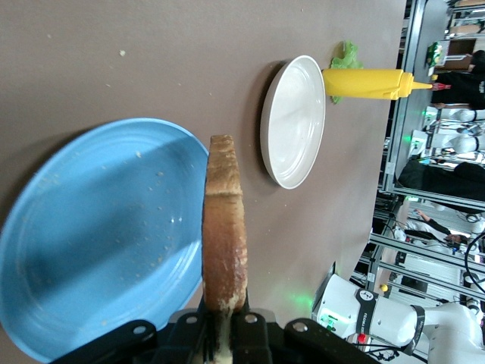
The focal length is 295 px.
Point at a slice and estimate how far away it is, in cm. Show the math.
Location: (225, 235)
Edges: (203, 249), (246, 249)
Apparent size = 246 - 203 = 43 px
Real size ≈ 1.6 cm
Depth = focal length * real size / apparent size = 295 * 1.6 / 43 = 11.0 cm
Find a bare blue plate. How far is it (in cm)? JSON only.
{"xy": [99, 227], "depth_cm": 22.9}
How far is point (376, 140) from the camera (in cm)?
121.4
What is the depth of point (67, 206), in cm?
20.5
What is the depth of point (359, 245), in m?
1.391
